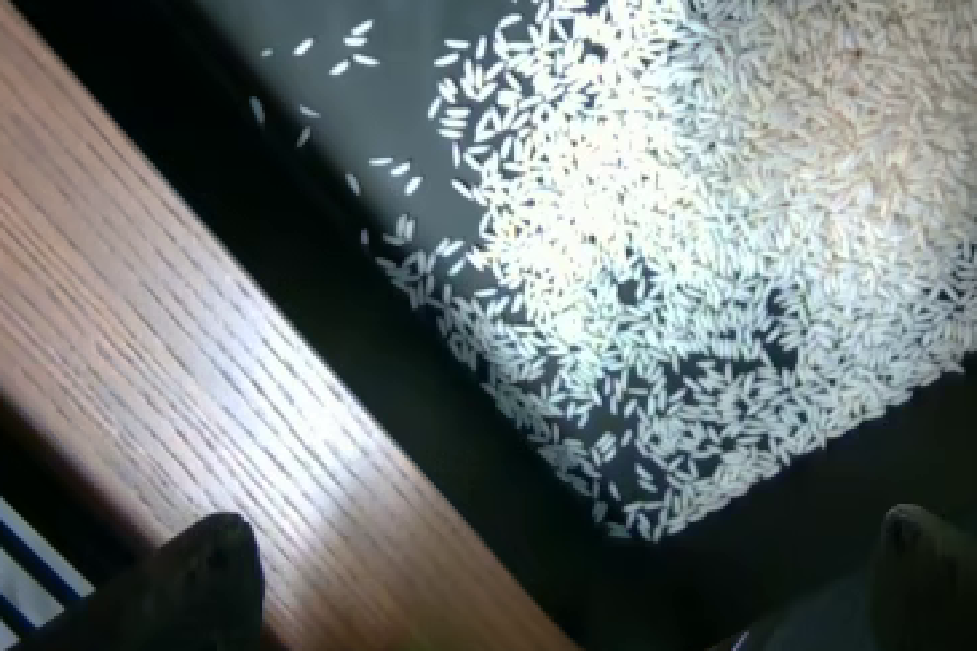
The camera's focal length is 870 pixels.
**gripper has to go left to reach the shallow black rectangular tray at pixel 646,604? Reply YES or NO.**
NO

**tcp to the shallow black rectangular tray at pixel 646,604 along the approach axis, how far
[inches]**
4.1

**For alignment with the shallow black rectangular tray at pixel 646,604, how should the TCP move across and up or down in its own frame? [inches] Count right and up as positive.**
[0.9, -4.9]

